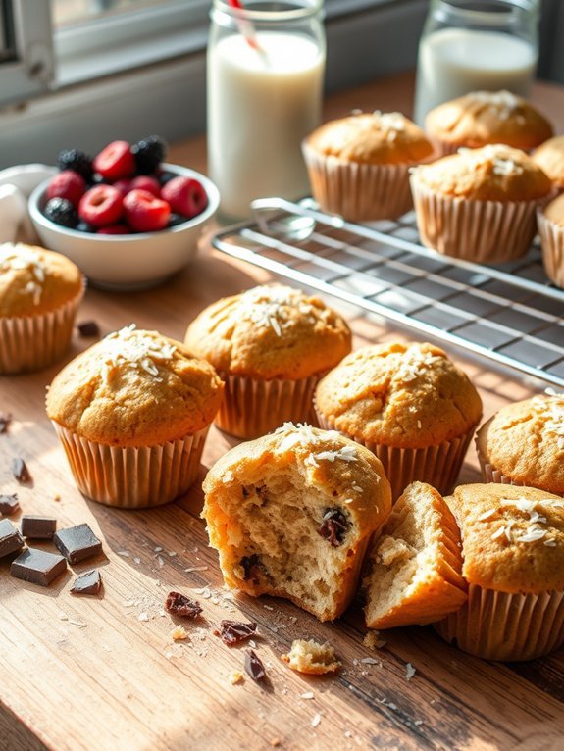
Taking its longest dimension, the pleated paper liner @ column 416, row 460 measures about 61 millimetres.
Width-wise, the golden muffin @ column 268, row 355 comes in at 70 millimetres.
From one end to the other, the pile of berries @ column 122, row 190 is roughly 80 millimetres.
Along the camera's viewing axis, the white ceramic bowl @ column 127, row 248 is 781 millimetres out.
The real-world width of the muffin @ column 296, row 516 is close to 68 millimetres.
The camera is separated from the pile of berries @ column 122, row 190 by 800 millimetres.
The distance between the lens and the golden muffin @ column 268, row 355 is 687 millimetres.
